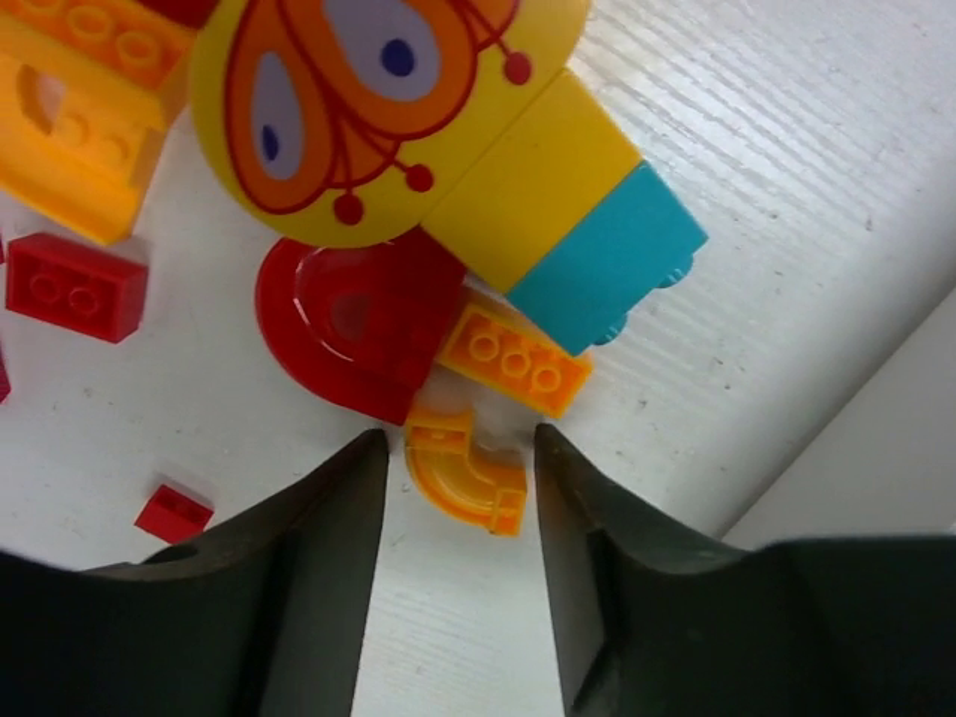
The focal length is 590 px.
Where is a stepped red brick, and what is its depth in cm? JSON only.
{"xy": [78, 287], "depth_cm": 12.3}
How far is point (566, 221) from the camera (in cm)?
9.5
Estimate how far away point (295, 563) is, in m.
0.080
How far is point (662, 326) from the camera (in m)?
0.138
